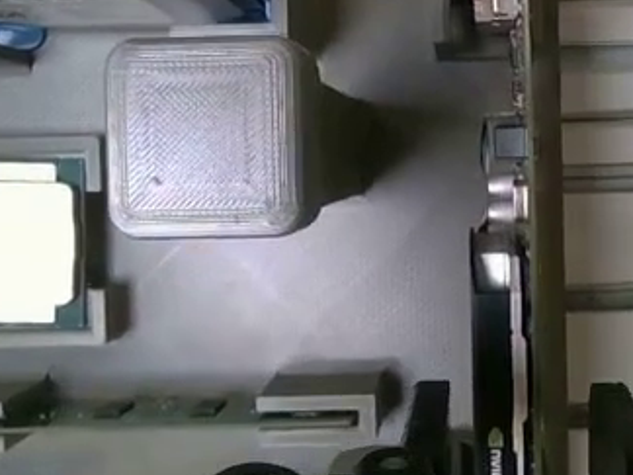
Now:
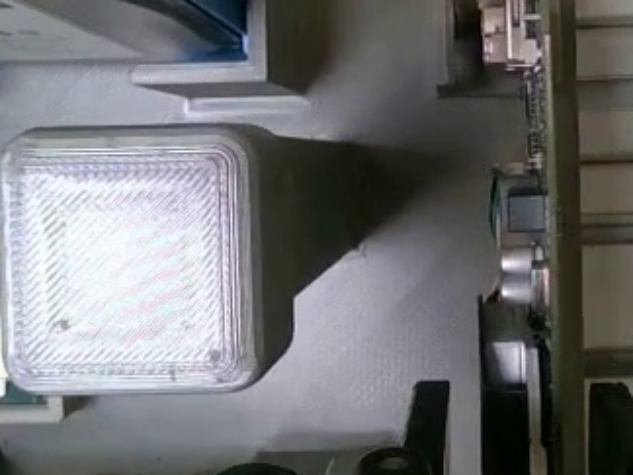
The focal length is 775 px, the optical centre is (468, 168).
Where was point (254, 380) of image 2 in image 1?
[297, 225]
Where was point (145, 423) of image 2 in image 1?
[176, 349]
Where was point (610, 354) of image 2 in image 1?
[589, 291]
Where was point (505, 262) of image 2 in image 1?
[491, 187]
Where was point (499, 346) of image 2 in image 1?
[486, 257]
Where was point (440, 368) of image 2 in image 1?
[437, 302]
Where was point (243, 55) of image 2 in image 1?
[265, 19]
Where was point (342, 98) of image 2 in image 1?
[351, 62]
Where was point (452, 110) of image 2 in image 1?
[448, 72]
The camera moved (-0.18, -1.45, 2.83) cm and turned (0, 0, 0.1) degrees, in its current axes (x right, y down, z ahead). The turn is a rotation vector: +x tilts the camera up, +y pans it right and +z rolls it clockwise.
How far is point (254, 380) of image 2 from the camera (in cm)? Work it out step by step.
Match in image 1: (297, 225)
Lens distortion: small
Corrected for the turn = (297, 225) rotated by (0, 0, -0.1) degrees = (297, 225)
Shift in y = 225 − 380 = -155 px
Pixels from centre = 225 − 168 = 57 px
Depth = (focal length × move down − pixels from centre × move ahead) / shift = (775 × (-1.45) − 57 × 2.83) / (-155) = (-1123.75 − 161.31) / (-155) = -1285.06 / (-155) = 8.3 cm
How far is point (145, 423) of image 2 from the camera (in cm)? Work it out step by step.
Match in image 1: (176, 349)
Lens distortion: small
Corrected for the turn = (176, 349) rotated by (0, 0, -0.1) degrees = (176, 350)
Shift in y = 350 − 423 = -73 px
Pixels from centre = 350 − 168 = 182 px
Depth = (focal length × move down − pixels from centre × move ahead) / shift = (775 × (-1.45) − 182 × 2.83) / (-73) = (-1123.75 − 515.06) / (-73) = -1638.81 / (-73) = 22.4 cm
